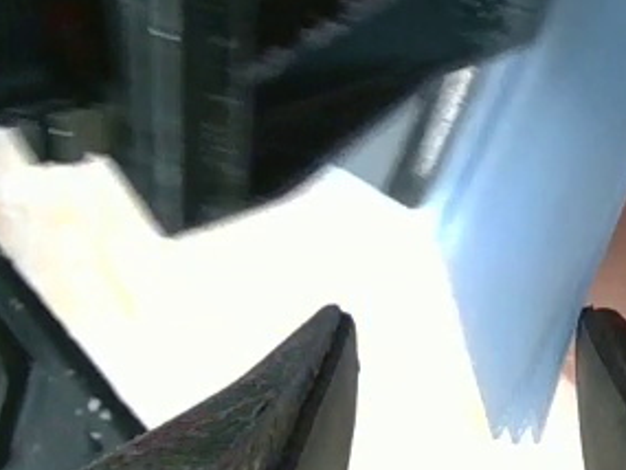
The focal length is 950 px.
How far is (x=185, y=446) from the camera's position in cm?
9.5

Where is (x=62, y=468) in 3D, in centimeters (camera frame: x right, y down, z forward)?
(-7.9, 7.6, 33.2)

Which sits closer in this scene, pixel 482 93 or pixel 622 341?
pixel 622 341

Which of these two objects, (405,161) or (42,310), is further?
(42,310)

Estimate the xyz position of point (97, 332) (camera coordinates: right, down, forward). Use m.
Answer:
(-0.065, 0.030, 0.316)

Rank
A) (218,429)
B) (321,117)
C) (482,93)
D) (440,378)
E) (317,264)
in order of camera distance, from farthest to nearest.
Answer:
(317,264) → (440,378) → (482,93) → (321,117) → (218,429)

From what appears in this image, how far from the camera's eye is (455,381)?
20.9 cm

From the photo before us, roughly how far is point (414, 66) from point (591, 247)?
0.161ft

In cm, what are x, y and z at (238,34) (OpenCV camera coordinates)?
(-0.8, -2.4, 11.5)

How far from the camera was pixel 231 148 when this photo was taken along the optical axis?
0.127 meters

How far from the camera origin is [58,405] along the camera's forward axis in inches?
13.09

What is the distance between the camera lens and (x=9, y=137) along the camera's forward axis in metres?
0.351

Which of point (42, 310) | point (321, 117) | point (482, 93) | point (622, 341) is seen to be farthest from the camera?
point (42, 310)

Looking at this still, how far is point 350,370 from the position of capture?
14.5 cm

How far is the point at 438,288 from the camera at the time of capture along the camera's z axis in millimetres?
210

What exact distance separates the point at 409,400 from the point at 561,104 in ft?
0.264

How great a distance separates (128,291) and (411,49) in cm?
16.8

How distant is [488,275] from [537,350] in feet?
0.061

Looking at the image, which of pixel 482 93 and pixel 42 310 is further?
pixel 42 310

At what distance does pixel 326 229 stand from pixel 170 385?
8.1cm

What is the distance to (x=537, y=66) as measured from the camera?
17.9 cm

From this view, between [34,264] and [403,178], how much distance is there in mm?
180

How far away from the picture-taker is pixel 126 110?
0.126 meters
